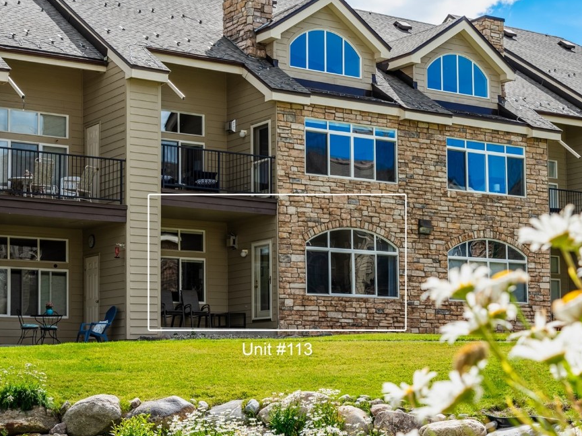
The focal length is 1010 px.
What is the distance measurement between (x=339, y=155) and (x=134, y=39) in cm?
524

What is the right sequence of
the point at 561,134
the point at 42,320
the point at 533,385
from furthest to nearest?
the point at 561,134 → the point at 42,320 → the point at 533,385

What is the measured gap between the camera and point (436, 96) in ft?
83.4

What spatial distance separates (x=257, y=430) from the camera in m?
12.0

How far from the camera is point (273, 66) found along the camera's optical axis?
76.3 feet

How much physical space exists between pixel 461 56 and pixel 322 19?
4190 mm

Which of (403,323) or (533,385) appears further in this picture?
(403,323)

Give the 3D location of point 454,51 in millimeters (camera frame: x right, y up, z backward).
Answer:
(4178, 4265, -25667)

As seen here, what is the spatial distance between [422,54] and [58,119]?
8.98 m

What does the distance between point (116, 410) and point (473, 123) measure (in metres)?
14.8

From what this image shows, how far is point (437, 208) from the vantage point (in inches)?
948

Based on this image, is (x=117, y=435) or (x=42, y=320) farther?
(x=42, y=320)

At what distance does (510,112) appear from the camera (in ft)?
85.1

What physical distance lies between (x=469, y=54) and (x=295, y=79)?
526 centimetres

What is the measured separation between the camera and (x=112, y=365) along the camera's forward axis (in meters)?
15.0

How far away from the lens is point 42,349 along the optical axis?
1639 centimetres

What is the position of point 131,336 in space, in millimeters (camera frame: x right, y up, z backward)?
(-3171, -2354, -20214)

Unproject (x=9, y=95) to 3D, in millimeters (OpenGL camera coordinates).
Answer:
(-6004, 2626, -21700)

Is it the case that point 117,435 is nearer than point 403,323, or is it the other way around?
point 117,435

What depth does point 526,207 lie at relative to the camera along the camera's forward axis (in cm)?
2556

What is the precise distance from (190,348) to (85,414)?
472 cm

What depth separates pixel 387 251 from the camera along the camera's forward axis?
917 inches

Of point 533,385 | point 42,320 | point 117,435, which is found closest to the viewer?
point 117,435
